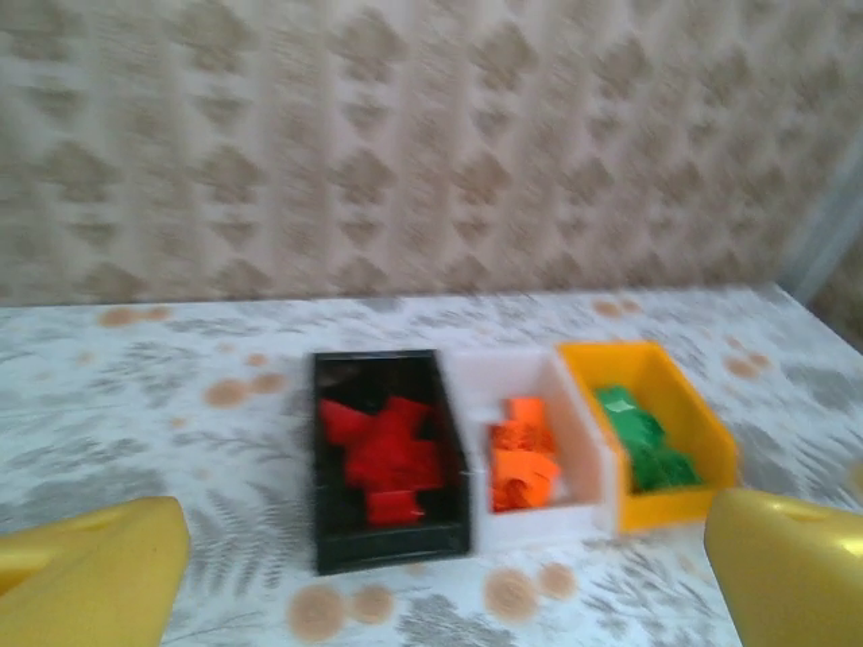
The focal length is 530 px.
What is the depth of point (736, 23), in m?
0.58
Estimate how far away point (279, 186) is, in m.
0.57
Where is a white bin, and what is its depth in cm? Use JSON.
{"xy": [541, 518], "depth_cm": 41.3}
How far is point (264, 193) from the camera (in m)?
0.57
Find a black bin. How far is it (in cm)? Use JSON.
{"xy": [390, 543], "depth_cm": 38.3}
